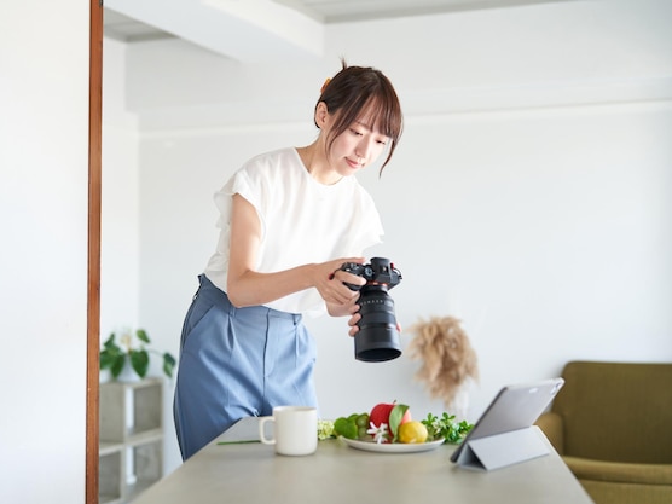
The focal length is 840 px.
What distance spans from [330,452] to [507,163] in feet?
9.68

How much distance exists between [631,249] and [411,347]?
45.3 inches

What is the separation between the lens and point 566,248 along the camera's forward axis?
4083 millimetres

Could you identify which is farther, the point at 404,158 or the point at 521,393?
the point at 404,158

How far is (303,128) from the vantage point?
4.53m

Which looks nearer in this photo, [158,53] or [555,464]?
[555,464]

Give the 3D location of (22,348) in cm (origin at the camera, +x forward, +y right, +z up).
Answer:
(214, -79, -24)

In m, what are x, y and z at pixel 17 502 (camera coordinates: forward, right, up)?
(2.12, -0.80, -0.63)

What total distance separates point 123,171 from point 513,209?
6.92ft

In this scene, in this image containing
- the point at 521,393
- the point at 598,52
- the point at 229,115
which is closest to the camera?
the point at 521,393

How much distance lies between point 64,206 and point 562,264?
2.58 metres

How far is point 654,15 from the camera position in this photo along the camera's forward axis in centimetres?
374

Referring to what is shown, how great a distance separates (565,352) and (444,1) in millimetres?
1762

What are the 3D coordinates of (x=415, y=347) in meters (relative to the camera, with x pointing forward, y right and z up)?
(3.98, 0.37, -0.45)

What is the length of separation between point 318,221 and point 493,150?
250 centimetres

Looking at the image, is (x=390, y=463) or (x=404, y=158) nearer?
(x=390, y=463)

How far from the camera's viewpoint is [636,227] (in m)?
4.00

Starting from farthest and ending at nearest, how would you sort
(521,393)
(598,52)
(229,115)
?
(229,115)
(598,52)
(521,393)

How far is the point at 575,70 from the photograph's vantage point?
3.77 meters

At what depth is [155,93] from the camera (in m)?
4.40

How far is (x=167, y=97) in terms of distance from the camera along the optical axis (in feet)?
14.3

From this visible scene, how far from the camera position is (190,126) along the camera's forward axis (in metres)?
4.67

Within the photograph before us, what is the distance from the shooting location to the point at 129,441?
4.30m
